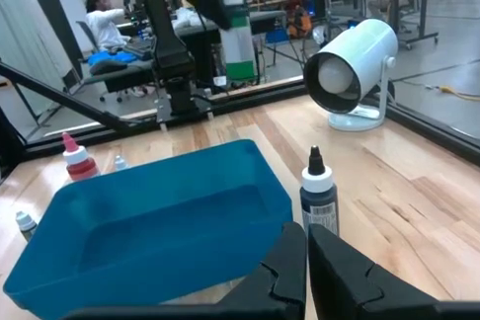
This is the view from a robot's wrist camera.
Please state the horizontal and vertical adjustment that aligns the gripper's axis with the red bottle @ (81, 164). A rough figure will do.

left: 27 centimeters, down: 7 centimeters

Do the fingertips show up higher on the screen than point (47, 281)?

yes

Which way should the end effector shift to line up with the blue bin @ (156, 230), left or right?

left

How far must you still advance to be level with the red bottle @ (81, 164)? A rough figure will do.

~31 centimeters

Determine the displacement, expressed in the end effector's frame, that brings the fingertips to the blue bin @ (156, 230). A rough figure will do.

left: 16 centimeters, down: 15 centimeters, forward: 26 centimeters

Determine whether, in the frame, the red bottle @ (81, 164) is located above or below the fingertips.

above

